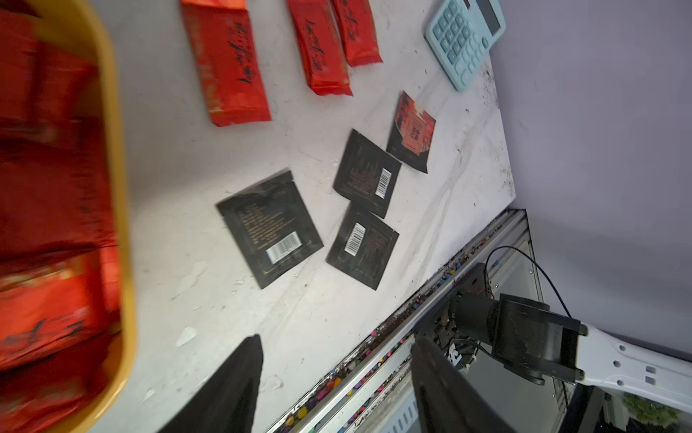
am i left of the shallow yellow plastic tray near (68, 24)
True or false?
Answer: False
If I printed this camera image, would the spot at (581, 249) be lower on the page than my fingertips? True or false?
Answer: False
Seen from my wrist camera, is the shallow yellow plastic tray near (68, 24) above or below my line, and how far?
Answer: Up by 11.6 cm
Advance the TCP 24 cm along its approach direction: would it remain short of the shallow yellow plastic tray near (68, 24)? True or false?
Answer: False
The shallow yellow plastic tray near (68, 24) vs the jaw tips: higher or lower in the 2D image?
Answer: Higher
